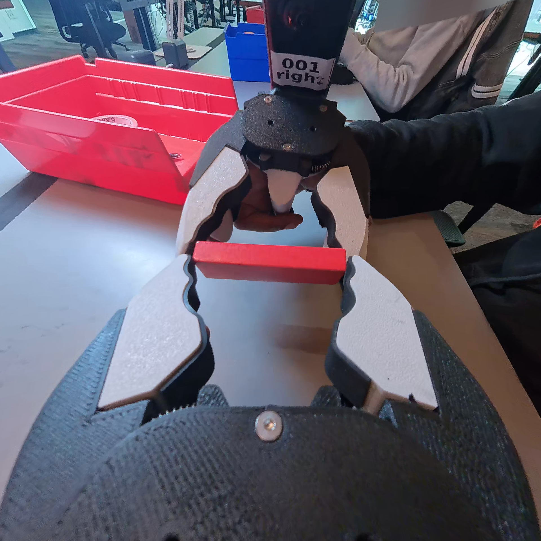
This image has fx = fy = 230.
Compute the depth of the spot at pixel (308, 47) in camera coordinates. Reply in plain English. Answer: 12.8cm.
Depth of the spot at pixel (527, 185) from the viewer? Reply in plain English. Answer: That's 27.5cm.
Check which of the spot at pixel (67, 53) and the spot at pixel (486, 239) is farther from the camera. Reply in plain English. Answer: The spot at pixel (67, 53).
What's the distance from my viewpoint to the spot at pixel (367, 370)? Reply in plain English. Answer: Roughly 6.5cm from the viewpoint.
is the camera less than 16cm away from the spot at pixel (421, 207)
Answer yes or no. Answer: No
